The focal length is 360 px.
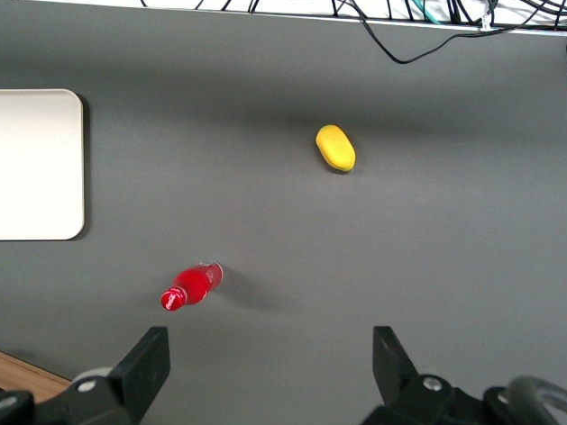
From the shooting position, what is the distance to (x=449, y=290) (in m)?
0.635

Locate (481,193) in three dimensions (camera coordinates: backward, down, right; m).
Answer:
(-0.624, -0.034, 0.348)

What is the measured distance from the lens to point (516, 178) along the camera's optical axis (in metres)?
0.624

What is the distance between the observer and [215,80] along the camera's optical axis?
24.94 inches

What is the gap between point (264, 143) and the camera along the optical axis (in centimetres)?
63.3

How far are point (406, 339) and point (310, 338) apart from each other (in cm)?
17.3

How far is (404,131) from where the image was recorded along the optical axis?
0.626 metres

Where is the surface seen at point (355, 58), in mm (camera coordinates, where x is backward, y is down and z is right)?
(-626, -270, 127)

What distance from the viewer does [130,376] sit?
4.39 inches

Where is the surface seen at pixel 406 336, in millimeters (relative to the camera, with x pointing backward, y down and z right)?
(-645, 224, 223)

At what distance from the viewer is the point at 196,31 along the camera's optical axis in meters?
0.631

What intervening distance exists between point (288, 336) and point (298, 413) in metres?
0.146

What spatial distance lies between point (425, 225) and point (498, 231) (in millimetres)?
128

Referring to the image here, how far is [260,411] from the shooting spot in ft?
2.168

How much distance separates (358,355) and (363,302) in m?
0.097

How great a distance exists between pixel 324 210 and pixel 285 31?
320 millimetres

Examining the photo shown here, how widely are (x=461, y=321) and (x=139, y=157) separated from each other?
0.646 meters

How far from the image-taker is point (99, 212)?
25.58 inches
